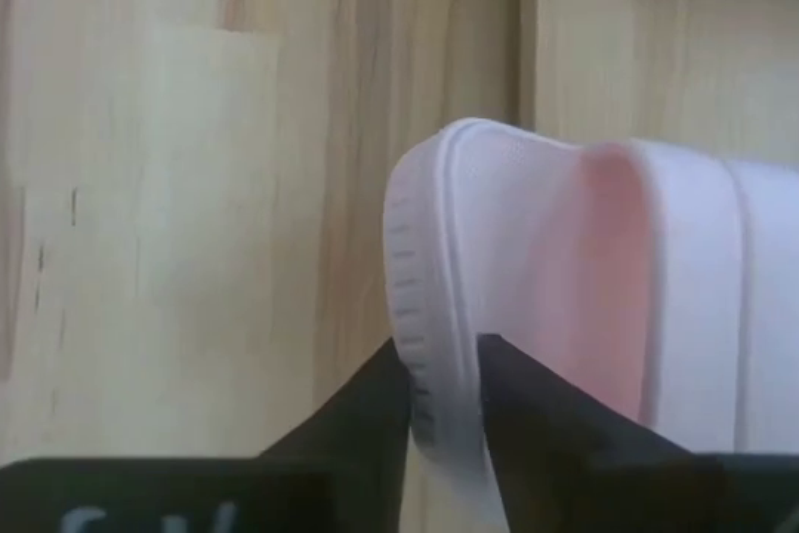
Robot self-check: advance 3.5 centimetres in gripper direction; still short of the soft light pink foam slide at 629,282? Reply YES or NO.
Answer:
NO
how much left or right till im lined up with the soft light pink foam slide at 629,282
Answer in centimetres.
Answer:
4.6 centimetres to the right
